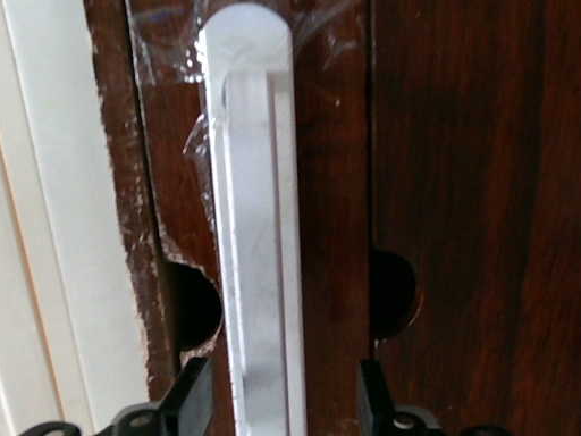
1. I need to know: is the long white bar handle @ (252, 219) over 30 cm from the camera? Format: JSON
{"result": false}
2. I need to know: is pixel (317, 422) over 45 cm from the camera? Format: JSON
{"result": false}
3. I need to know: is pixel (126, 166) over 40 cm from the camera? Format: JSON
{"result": false}
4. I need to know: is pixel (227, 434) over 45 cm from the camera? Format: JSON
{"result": false}
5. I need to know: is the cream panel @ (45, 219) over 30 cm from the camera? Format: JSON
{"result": false}
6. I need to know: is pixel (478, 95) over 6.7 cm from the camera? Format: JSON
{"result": true}
